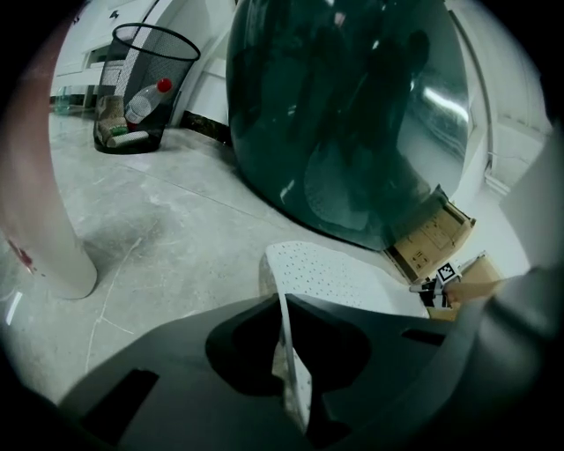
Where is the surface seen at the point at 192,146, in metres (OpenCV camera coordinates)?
(-0.325, -0.290, 0.393)

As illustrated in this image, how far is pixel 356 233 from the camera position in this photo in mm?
413

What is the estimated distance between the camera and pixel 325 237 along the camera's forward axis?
15.23 inches

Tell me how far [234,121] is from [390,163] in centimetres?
36.2

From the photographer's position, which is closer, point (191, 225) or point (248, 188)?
point (191, 225)

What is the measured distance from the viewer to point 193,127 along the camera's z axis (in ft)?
1.86

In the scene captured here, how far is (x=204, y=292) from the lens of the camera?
0.12 meters

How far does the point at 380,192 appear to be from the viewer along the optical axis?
285 mm

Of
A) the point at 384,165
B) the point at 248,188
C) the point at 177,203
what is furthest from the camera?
the point at 248,188

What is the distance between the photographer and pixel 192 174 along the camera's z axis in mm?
261

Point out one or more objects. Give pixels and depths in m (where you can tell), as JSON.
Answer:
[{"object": "mat", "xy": [331, 277]}, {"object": "wire waste bin", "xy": [142, 89]}, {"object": "dark green bathtub", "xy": [345, 115], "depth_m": 0.170}]

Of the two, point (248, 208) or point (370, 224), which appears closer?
point (248, 208)

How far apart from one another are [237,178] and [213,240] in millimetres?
256

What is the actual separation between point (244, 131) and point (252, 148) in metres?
0.04

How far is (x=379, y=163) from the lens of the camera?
0.23 metres

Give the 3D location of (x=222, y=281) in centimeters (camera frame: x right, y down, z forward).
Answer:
(-6.7, 6.3, 13.8)

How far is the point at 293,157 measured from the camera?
0.801 feet

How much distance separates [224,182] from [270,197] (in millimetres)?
121
